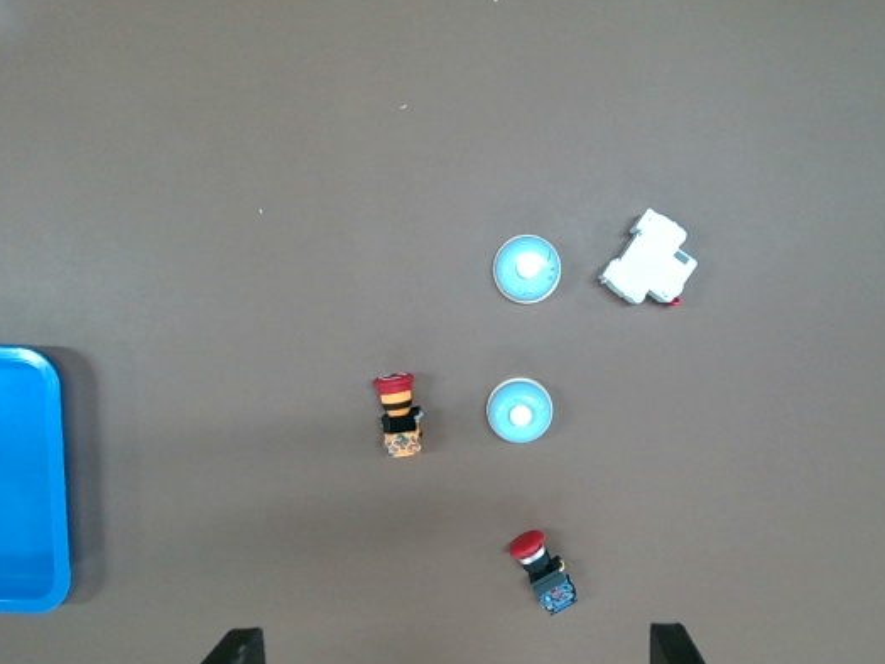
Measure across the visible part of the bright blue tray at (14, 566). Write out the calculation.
Real size ≈ 26.2 cm
Edges: (13, 348), (13, 610)
Size in the image = 610 - 348 = 262 px
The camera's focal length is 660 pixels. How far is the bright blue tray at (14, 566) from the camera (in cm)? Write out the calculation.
Depth = focal length · real size / size in the image = 660 · 26.2 / 262 = 66.0 cm
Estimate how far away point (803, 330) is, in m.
0.635
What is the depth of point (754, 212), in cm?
62.0
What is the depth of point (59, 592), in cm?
63.9
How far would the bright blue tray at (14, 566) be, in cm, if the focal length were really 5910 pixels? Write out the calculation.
Depth = focal length · real size / size in the image = 5910 · 26.2 / 262 = 591.0 cm
